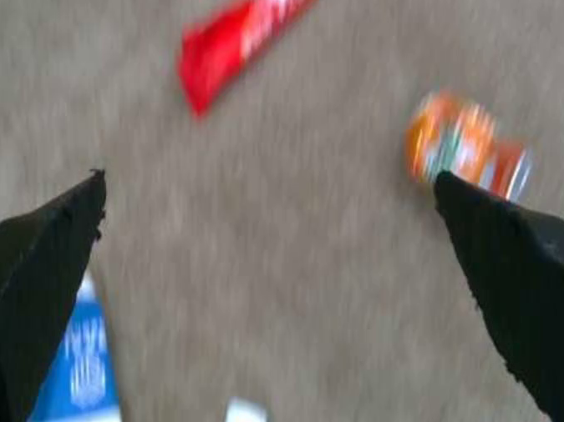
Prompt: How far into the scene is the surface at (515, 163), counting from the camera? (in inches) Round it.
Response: 13 in from the camera.

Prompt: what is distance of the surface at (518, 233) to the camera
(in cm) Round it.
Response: It's roughly 10 cm from the lens.

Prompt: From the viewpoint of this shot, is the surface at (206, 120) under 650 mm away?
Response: yes

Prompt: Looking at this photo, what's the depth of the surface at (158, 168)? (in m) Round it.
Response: Maybe 0.40 m.

